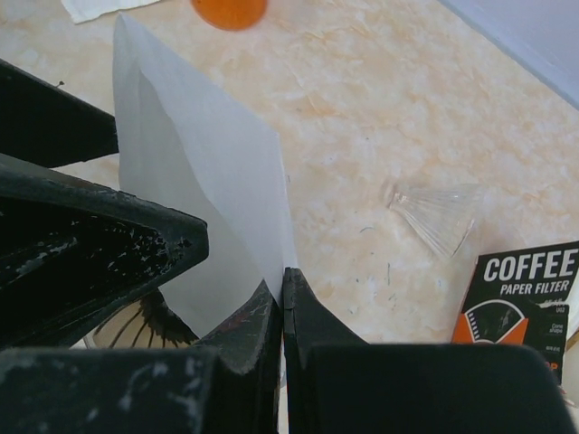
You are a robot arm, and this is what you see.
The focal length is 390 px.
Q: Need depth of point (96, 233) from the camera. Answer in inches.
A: about 3.3 in
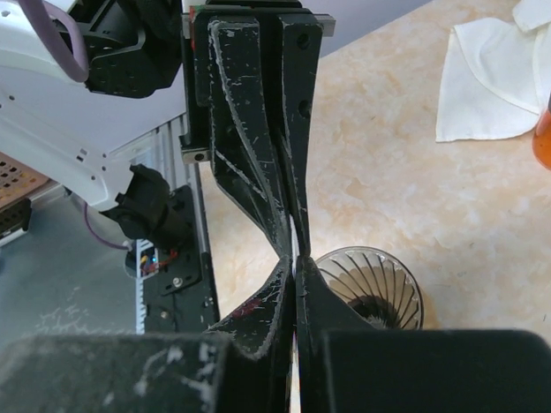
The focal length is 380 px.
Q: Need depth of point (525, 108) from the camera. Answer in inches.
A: about 19.2 in
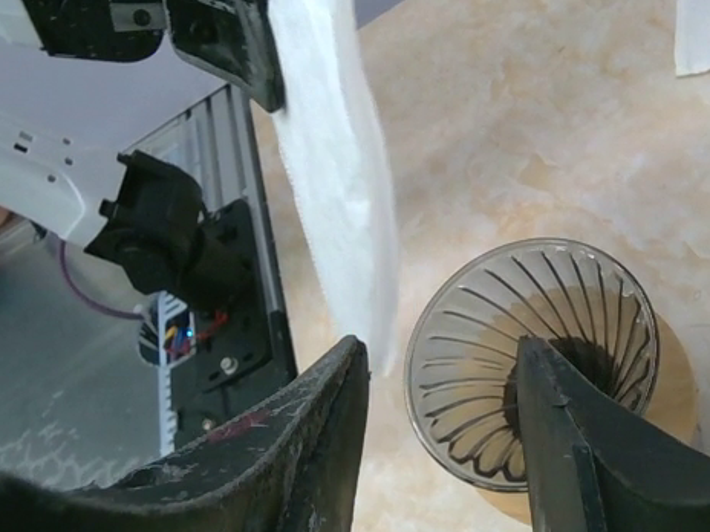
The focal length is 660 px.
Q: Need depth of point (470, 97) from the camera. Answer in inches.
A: about 23.5 in
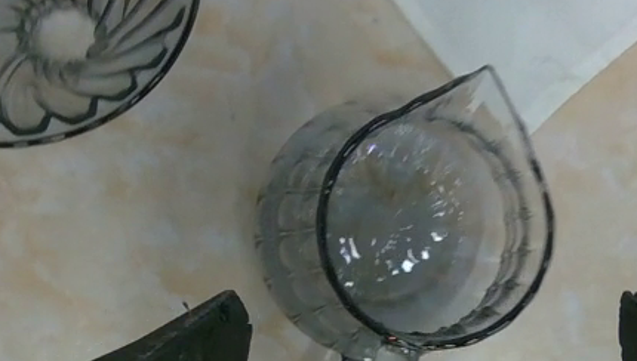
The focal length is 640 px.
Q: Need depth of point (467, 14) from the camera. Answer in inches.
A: about 11.7 in
